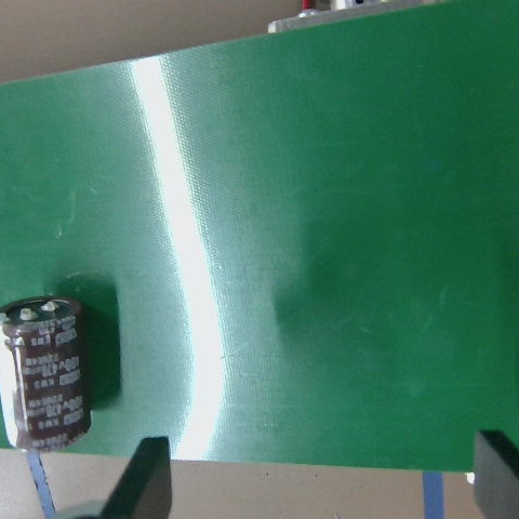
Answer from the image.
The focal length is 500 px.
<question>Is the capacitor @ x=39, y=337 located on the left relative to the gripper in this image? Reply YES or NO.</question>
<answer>YES.</answer>
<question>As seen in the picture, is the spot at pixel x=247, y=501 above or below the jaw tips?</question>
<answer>Below.</answer>
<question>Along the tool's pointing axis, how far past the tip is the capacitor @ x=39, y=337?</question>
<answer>Approximately 0.020 metres.</answer>
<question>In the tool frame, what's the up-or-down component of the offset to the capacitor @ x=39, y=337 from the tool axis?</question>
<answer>0.030 metres up.</answer>
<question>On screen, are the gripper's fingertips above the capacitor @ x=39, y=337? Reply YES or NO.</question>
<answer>NO.</answer>
